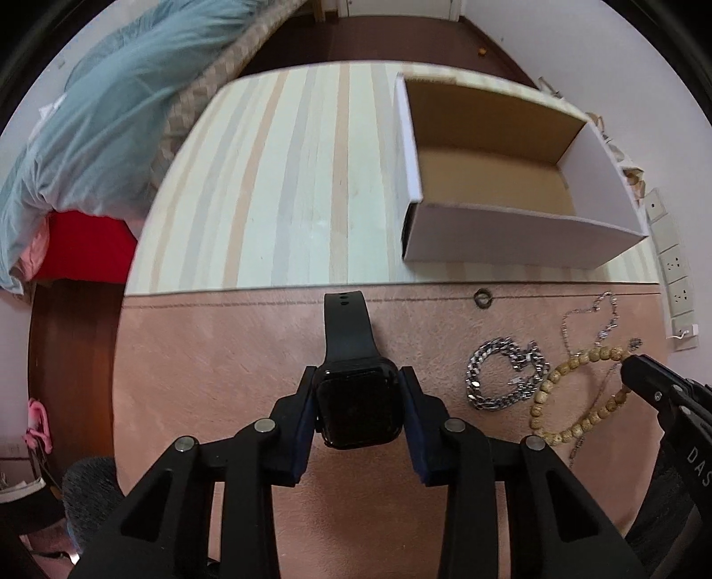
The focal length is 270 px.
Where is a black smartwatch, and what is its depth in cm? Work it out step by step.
Position in the image: (357, 389)
Edge pixels: (314, 373), (395, 365)
Size in the image = √((395 - 314)² + (373 - 365)²) = 81 px
Physical size ≈ 3.0 cm
Depth = focal length · physical size / size in the image = 270 · 3.0 / 81 = 10.0 cm
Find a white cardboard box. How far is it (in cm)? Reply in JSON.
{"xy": [505, 173], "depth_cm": 19.6}
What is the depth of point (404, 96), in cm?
13.4
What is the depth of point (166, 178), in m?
0.23
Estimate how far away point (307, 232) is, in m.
0.19
